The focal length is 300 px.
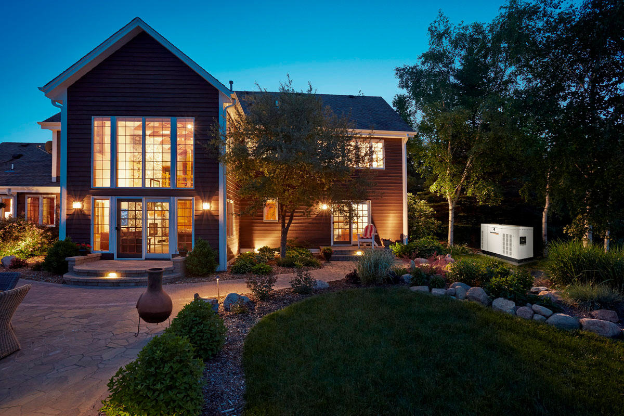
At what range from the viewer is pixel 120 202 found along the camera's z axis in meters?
8.91

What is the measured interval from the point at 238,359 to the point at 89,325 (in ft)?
9.54

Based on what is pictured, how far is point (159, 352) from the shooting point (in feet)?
7.14

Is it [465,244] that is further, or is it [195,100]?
[465,244]

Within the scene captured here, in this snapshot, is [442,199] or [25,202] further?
[442,199]

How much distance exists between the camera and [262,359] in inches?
127

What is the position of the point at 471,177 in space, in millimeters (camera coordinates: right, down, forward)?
(6948, -1349, 13016)

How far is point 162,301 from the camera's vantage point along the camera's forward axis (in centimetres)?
390

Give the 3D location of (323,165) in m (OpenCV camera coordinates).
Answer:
(0.31, -1.17, 8.23)

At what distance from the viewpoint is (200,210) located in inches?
353

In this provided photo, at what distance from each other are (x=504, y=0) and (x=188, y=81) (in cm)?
1405

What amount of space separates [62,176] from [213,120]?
4676 millimetres

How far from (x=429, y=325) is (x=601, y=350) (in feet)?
6.12

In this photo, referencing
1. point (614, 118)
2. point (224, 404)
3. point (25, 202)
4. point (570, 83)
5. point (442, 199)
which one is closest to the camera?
point (224, 404)

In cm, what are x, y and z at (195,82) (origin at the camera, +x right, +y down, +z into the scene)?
(-351, -376, 897)

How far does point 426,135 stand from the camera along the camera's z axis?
534 inches

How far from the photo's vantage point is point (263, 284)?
564 centimetres

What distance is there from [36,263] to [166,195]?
4222 millimetres

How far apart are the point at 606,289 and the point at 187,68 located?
35.6 feet

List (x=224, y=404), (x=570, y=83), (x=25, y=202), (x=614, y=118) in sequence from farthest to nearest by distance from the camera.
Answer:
(x=25, y=202) → (x=570, y=83) → (x=614, y=118) → (x=224, y=404)

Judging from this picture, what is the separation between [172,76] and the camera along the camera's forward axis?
892 centimetres

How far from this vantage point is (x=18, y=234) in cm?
984
